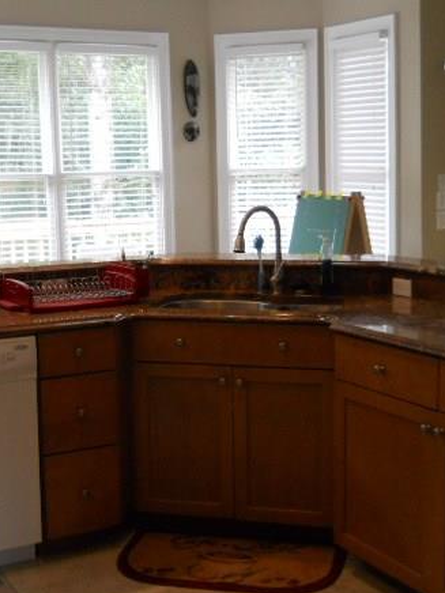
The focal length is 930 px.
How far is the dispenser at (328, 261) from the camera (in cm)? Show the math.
Edge pixels: (327, 234), (327, 294)
Real size ≈ 25.1 cm
Apparent size = 294 − 234 = 60 px
Distance = focal length × real size ÷ apparent size = 930 × 25.1 ÷ 60 = 389.1 cm
